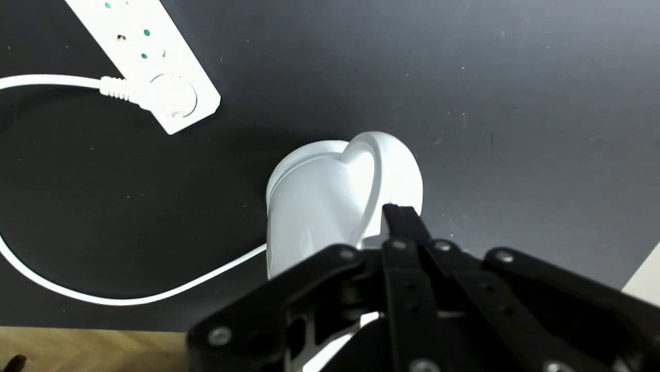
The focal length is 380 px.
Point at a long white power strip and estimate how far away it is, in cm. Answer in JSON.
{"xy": [131, 27], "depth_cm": 30.1}
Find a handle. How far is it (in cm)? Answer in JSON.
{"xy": [397, 187], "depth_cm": 25.0}
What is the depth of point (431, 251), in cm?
12.5
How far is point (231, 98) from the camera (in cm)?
36.1
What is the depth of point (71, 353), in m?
1.545
